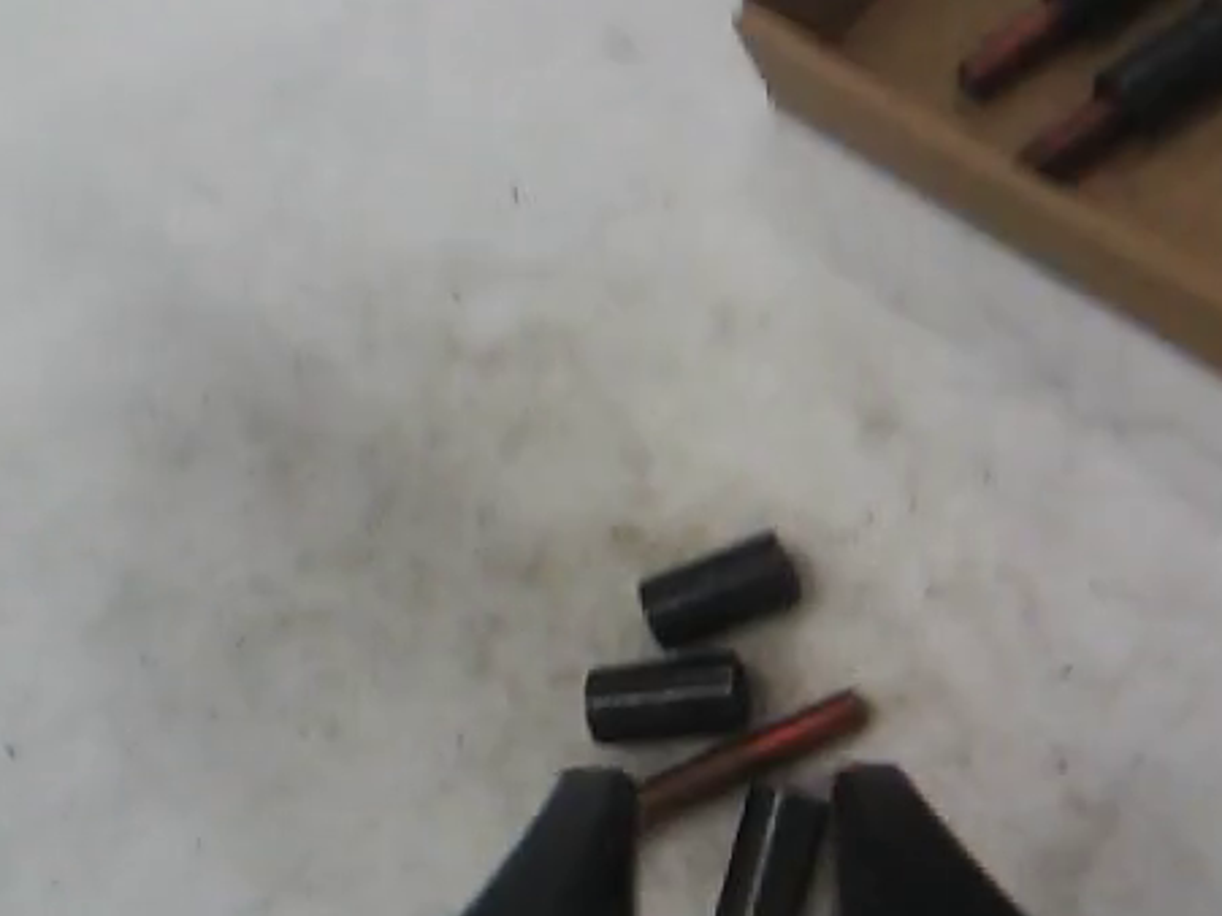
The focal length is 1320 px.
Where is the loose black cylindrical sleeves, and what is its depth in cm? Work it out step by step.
Location: (667, 697)
Edges: (585, 704), (753, 693)
Apparent size = sqrt((753 - 585)^2 + (704 - 693)^2) = 168 px
True size: about 3.7 cm
Distance = focal length * true size / apparent size = 1320 * 3.7 / 168 = 29.1 cm
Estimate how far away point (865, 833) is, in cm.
10.2
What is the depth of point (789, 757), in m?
0.288
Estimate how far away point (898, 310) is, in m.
0.324
